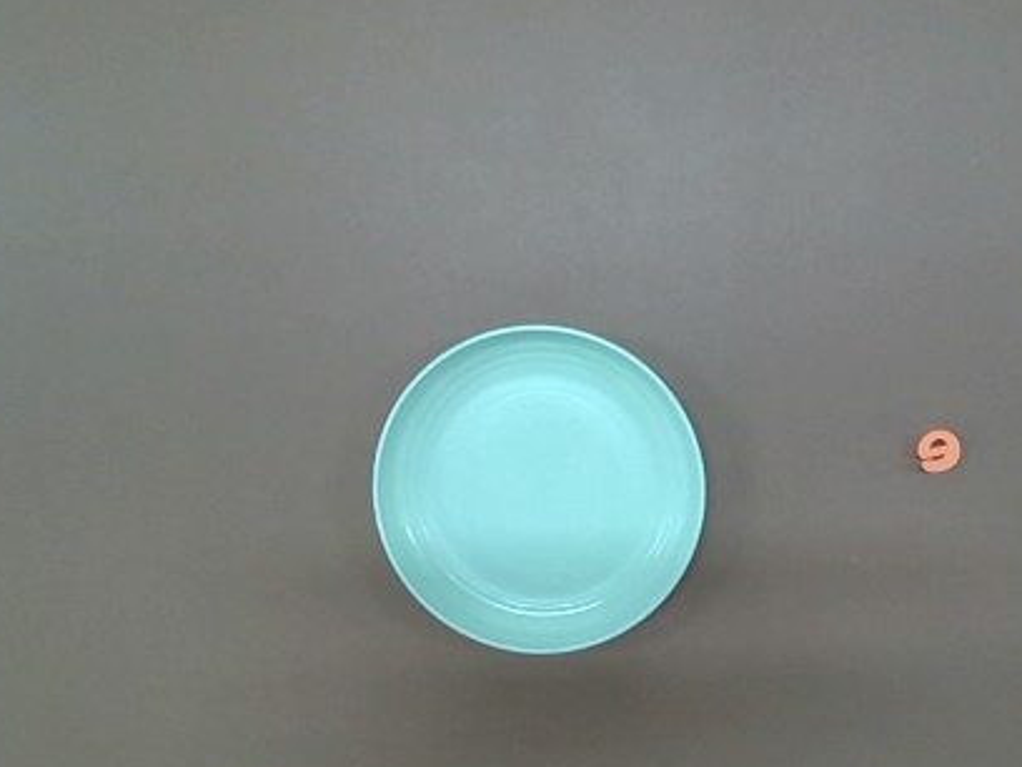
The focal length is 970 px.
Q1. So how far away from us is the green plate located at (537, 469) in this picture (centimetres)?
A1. 59.2 centimetres.

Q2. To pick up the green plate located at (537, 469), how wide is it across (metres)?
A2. 0.195 metres.

